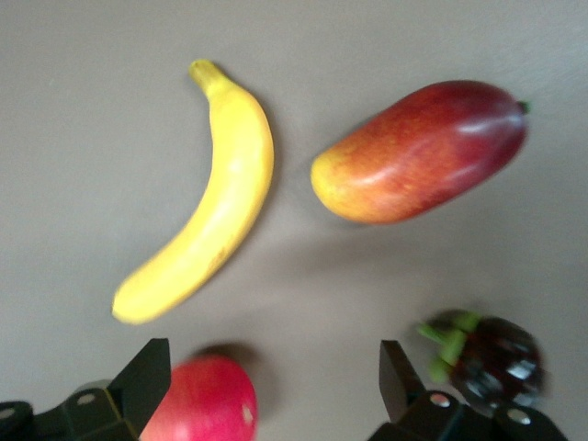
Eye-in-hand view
gripper move toward the yellow banana (mm) = 44 to the left, 69 up and 62 forward
the plain red round fruit located at [204, 405] left/right from fingers (mm) = 48 to the left
gap fingertips the red-and-yellow mango-like fruit located at [422, 152] (mm) = 125
the plain red round fruit located at [204, 405] camera distance (mm) = 222
the plain red round fruit located at [204, 405] vertical displacement from gripper boresight, wrist camera (mm) = 57 down
